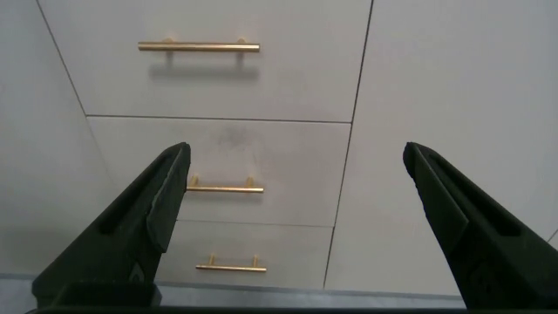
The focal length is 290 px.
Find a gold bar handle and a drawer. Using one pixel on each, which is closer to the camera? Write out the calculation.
Gold bar handle: at (169, 46), depth ~ 35.1 cm
Drawer: at (289, 82), depth ~ 39.3 cm
Comparison: 35.1 < 39.3
Closer to the camera: gold bar handle
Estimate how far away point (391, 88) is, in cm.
39.6
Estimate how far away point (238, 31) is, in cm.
35.2
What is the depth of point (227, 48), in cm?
35.2
